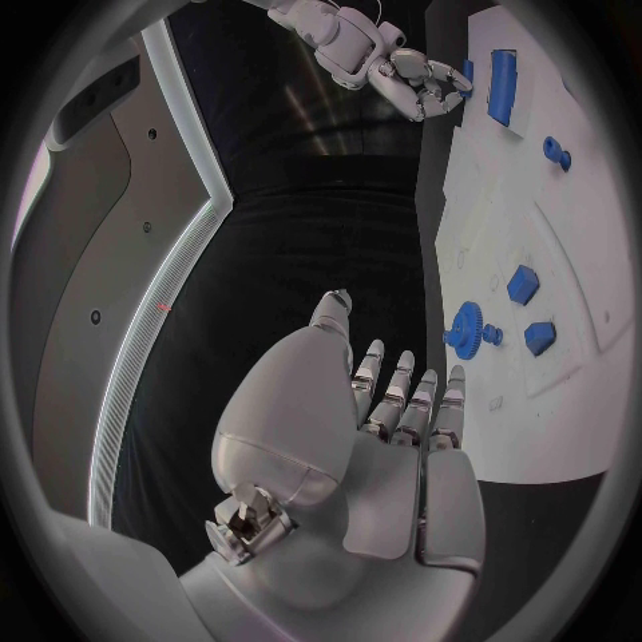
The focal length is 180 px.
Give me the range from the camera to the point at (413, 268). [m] 0.743 m
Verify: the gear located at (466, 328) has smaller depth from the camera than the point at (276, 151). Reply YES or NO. YES
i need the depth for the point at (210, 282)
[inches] 43.7 in
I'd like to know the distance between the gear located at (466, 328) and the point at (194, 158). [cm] 182.1 cm
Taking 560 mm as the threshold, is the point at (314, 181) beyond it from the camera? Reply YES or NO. YES
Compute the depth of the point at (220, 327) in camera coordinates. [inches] 36.4 in
